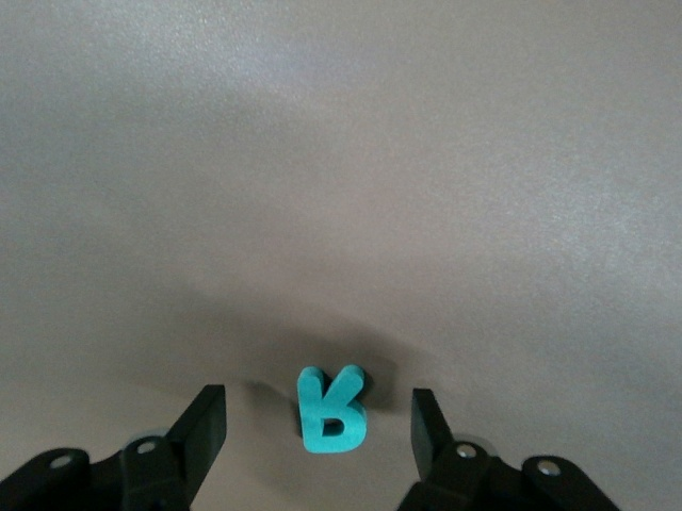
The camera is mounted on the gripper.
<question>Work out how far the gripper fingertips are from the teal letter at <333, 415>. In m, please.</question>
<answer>Approx. 0.013 m</answer>
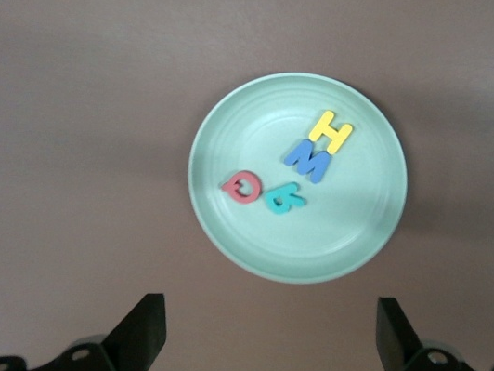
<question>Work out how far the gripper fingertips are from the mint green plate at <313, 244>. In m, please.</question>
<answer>Approx. 0.202 m</answer>
